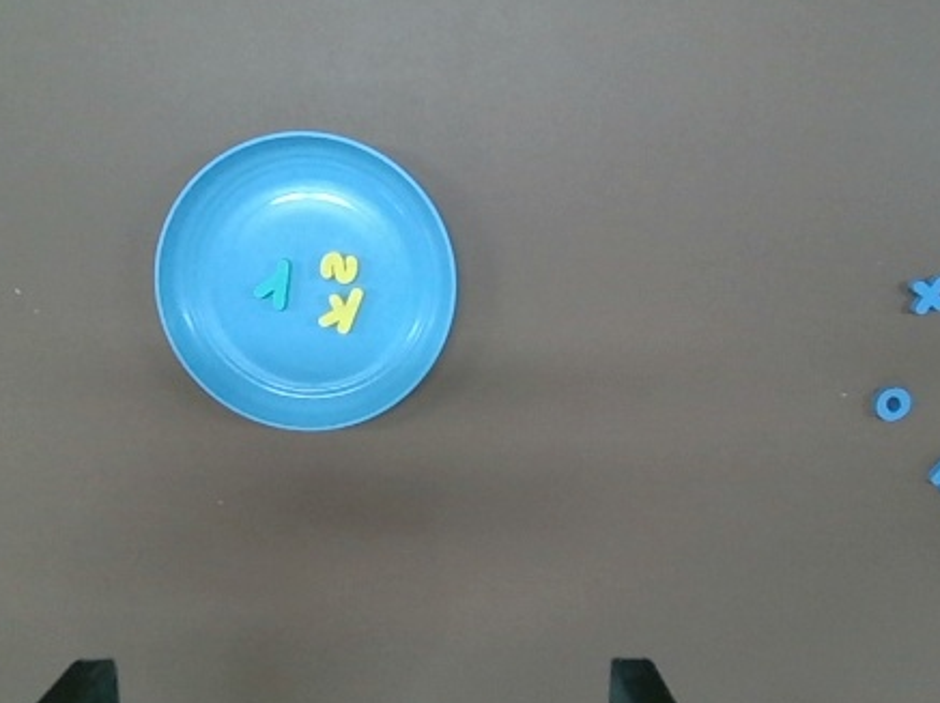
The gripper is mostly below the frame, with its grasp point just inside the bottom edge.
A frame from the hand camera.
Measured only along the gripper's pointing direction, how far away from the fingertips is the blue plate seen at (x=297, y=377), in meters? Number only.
0.417
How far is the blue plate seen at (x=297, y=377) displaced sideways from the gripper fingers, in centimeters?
7.5 left
